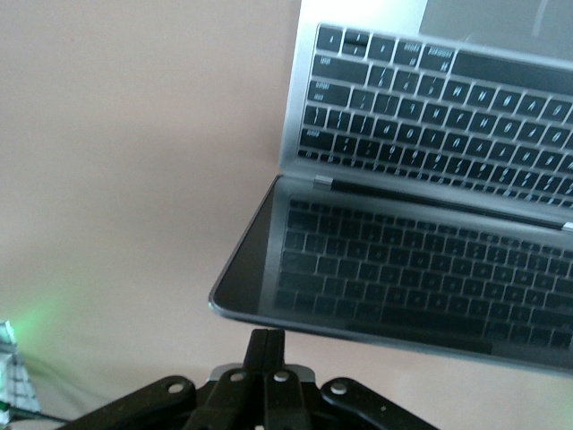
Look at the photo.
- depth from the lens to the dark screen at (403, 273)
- About 21.5 centimeters from the camera.
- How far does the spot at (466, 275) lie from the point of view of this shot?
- Maybe 22.5 centimeters.
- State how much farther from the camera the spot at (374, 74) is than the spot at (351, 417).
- The gap is 15.9 centimeters.
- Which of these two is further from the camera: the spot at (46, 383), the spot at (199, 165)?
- I think the spot at (46, 383).
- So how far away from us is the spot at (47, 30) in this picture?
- Maybe 27.1 centimeters.
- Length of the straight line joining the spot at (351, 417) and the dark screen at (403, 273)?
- About 13.0 centimeters, straight-line.
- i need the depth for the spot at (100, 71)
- It's roughly 28.1 centimeters from the lens.
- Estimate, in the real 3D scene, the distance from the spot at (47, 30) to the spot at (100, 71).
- Around 4.6 centimeters, point to point.
